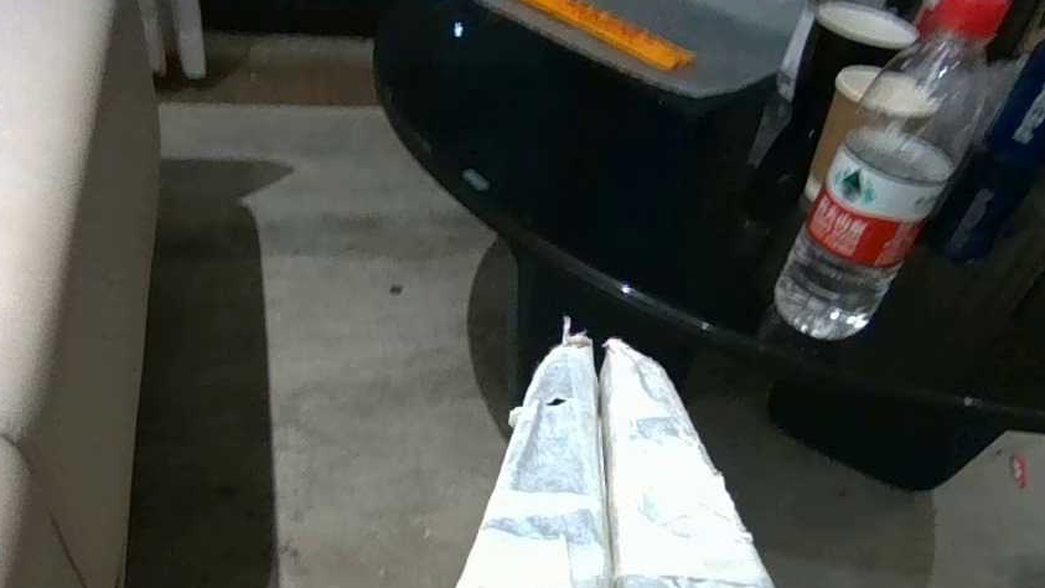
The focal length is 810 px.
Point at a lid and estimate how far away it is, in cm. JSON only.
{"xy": [972, 8], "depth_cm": 39.6}
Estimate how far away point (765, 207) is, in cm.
66.0
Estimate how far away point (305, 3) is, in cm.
174.1
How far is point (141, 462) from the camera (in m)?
0.91
